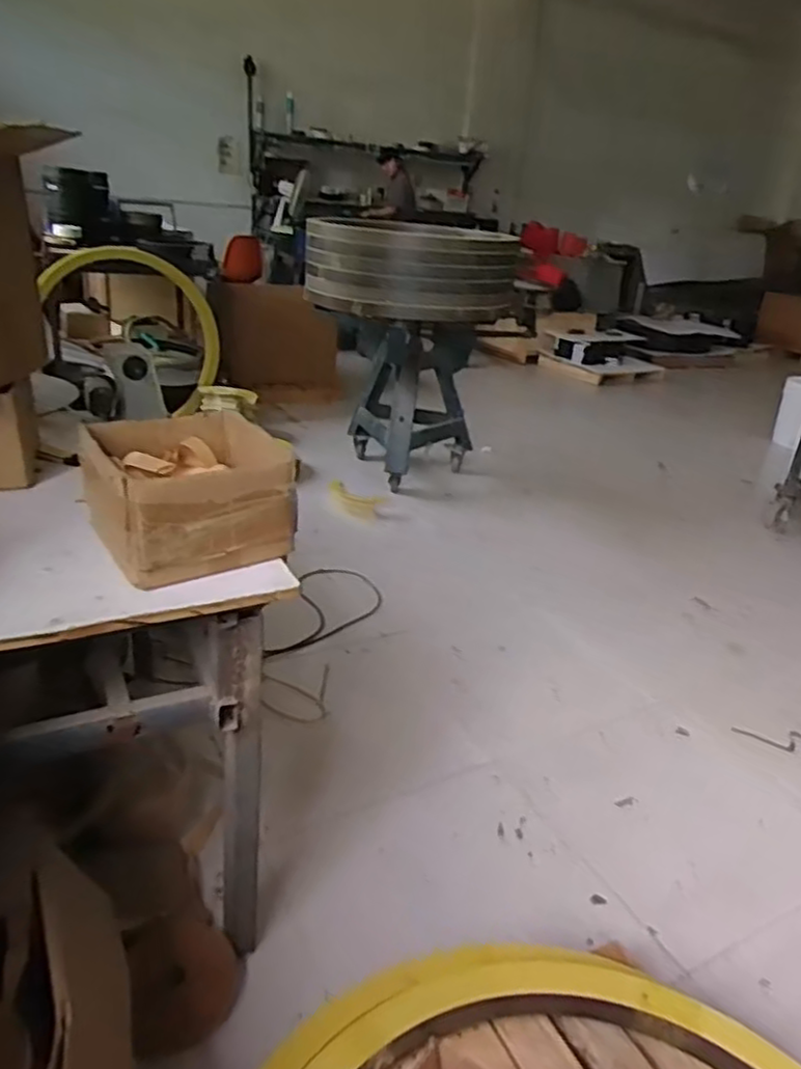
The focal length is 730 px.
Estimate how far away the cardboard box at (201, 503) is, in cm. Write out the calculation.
Edges: (84, 500), (296, 500)
Physical size ~ 31.1 cm
Apparent size = 296 - 84 = 212 px
Depth = focal length * physical size / apparent size = 730 * 31.1 / 212 = 107.1 cm
